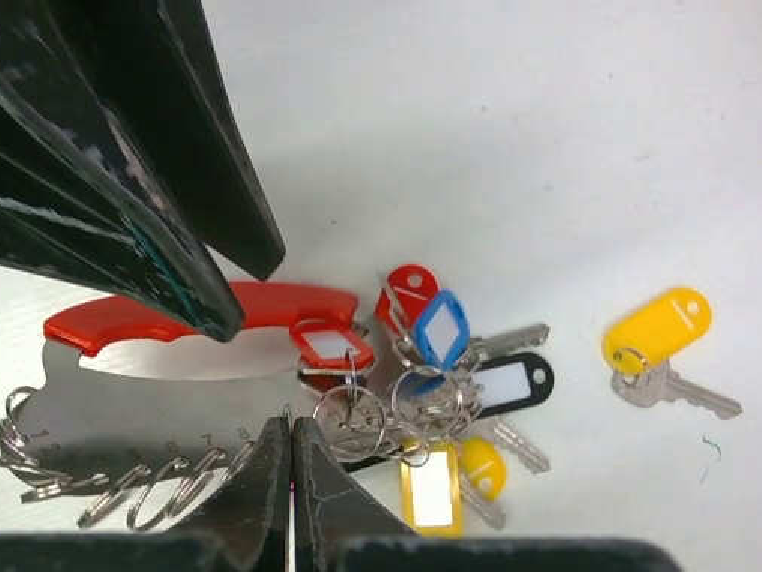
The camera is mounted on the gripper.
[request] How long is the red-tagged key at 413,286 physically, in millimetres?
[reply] close to 27 millimetres
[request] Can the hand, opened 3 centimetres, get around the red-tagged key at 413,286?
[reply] Yes.
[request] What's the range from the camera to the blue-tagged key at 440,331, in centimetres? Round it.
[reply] The depth is 22 centimetres.
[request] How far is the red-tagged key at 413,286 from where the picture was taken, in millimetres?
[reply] Approximately 236 millimetres.
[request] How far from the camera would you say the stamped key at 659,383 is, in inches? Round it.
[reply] Around 9 inches.
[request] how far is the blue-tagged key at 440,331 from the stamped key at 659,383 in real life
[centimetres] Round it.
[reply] That's roughly 9 centimetres.
